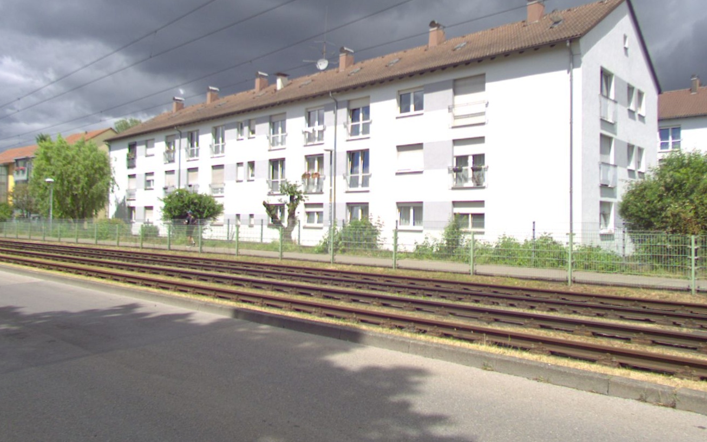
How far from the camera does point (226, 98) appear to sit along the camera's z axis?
46868mm

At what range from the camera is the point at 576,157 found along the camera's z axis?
2075 centimetres

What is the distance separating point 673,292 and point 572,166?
10.6 meters

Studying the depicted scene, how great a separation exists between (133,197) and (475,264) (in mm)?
38298

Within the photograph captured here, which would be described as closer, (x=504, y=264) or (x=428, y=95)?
(x=504, y=264)

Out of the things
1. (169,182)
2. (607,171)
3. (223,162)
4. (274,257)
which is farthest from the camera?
(169,182)

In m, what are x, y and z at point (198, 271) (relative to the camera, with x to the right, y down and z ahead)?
(-4.79, 1.50, 16.78)

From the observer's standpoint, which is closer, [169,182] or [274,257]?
[274,257]

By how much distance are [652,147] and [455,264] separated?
17.1 meters

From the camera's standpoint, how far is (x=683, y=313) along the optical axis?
930 cm

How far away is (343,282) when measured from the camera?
1282cm

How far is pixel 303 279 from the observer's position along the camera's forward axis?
542 inches

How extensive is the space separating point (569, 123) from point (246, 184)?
21.4 meters

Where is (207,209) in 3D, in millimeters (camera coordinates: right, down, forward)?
(-8885, -692, 33019)

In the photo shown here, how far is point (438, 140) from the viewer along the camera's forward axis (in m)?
25.2

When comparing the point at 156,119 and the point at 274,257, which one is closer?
the point at 274,257

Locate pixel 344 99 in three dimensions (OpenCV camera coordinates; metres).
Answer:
(-0.52, -6.48, 29.45)

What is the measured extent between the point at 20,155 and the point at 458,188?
7324 cm

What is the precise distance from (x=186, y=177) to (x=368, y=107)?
1876 centimetres

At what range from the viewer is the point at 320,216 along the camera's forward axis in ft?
104

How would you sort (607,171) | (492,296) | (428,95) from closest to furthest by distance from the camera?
1. (492,296)
2. (607,171)
3. (428,95)

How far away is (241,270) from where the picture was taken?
669 inches

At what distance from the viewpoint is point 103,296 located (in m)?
10.2
